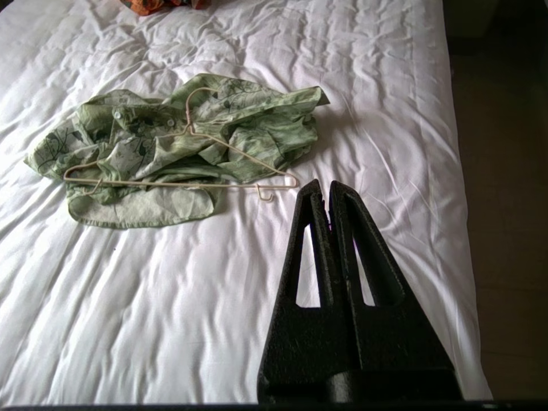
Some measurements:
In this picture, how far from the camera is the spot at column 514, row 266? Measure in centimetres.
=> 115.3 centimetres
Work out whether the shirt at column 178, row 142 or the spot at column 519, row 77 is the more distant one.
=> the spot at column 519, row 77
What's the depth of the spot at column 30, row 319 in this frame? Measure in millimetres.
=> 543 millimetres
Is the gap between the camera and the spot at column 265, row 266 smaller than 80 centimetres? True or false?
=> true
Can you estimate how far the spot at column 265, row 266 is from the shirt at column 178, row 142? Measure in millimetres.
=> 274 millimetres
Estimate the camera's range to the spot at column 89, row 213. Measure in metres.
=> 0.634 metres
